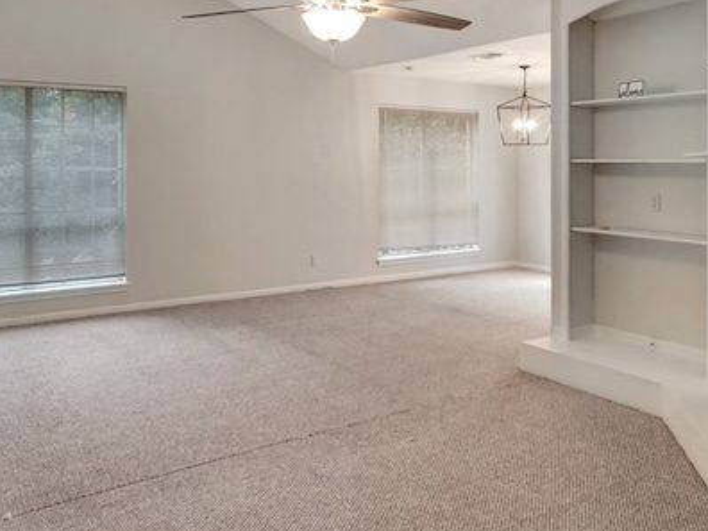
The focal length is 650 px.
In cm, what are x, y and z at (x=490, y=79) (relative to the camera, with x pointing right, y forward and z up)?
(168, 787, 229)

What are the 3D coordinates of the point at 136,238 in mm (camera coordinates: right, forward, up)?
(-2060, 6097, 260)

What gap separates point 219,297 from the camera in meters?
6.65

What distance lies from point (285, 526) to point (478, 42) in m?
4.37

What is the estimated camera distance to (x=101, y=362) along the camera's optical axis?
4.51 metres

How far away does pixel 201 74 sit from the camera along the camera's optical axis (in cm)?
634

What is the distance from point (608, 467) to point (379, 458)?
1.01 meters

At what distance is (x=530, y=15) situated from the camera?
4.71 m

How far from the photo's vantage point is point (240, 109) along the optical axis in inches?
261

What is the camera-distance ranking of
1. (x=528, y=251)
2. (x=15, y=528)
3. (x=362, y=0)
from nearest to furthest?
1. (x=15, y=528)
2. (x=362, y=0)
3. (x=528, y=251)

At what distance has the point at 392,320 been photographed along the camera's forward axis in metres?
5.79

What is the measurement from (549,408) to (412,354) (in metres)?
1.25

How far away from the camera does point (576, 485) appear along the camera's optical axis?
2769 millimetres

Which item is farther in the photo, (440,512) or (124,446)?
(124,446)

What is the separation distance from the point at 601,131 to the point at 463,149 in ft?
13.7

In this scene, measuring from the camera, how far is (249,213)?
680 centimetres

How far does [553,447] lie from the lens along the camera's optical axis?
3.14 meters

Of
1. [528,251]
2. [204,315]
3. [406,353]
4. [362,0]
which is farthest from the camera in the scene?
[528,251]

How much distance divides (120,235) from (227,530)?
422 cm

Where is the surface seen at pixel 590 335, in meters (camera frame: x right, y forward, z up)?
(1.64, 4.57, -0.48)

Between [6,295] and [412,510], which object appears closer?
[412,510]

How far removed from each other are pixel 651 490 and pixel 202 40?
18.0 ft

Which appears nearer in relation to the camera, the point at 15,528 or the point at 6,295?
the point at 15,528
